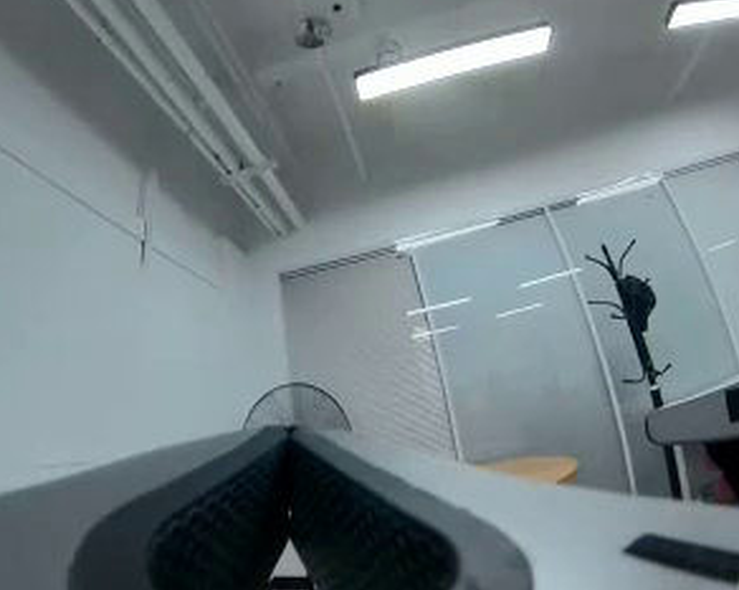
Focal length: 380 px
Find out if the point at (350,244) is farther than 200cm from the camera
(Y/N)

Y

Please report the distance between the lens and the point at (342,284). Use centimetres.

It's roughly 292.1cm from the lens.

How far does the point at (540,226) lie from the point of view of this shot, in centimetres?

It's 284.0cm away.

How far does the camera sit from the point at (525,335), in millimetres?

2660mm from the camera.

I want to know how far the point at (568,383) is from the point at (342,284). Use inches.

I get 67.6in.

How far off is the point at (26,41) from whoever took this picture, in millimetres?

Close to 990mm.

